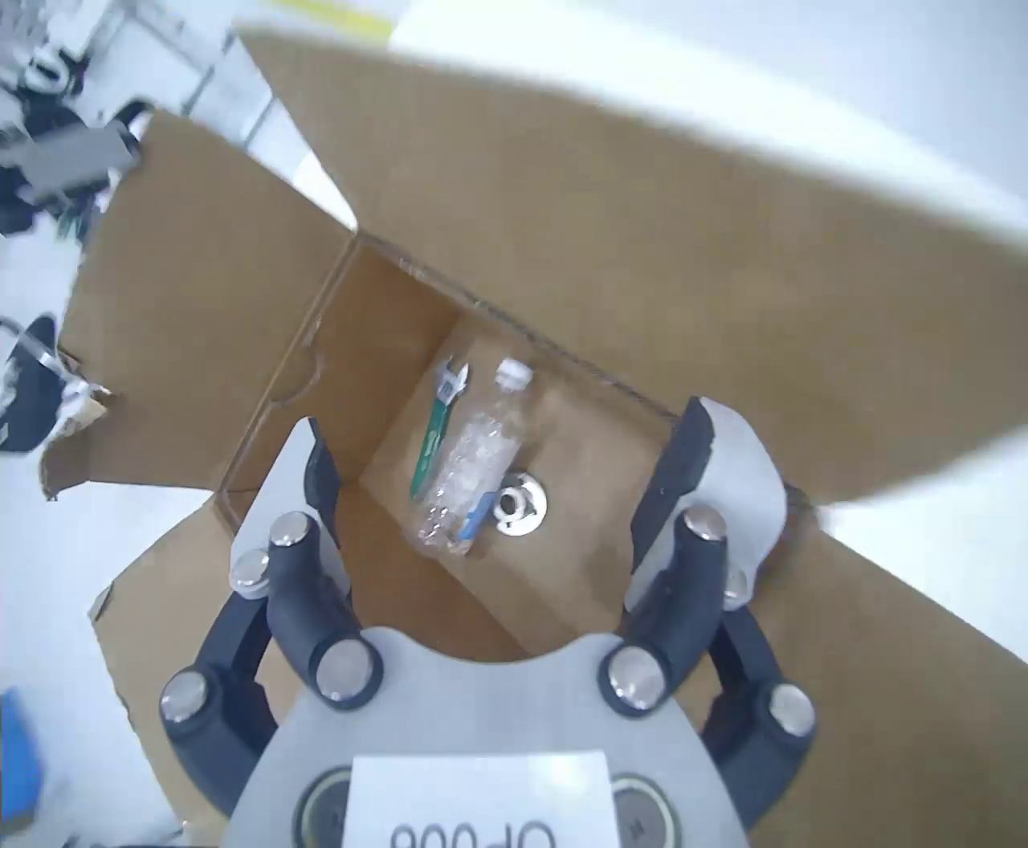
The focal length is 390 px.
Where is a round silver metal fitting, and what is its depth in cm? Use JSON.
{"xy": [518, 502], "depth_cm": 34.2}
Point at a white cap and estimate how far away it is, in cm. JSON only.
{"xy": [514, 374], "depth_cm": 33.7}
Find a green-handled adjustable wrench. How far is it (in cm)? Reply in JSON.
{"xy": [438, 426], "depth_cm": 39.3}
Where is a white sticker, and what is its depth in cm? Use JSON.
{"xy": [478, 796], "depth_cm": 4.5}
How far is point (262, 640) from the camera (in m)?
0.08
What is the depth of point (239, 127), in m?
1.66
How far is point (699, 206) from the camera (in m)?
0.08
